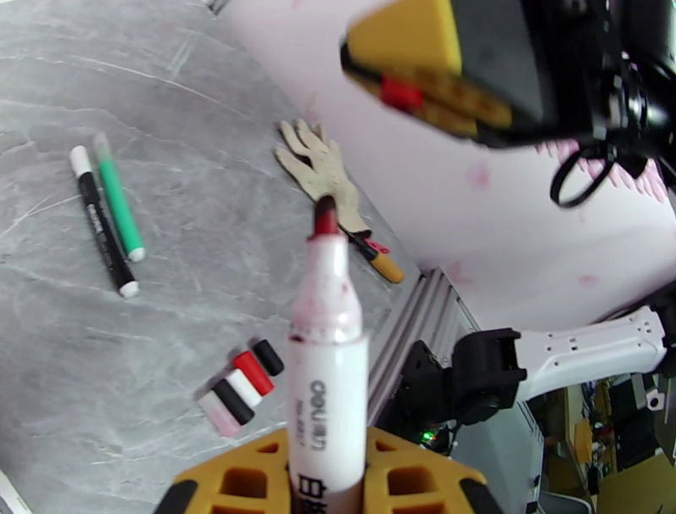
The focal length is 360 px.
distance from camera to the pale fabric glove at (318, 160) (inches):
19.3
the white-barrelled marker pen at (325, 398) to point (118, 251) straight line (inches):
9.5
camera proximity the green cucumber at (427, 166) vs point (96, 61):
can't see any green cucumber
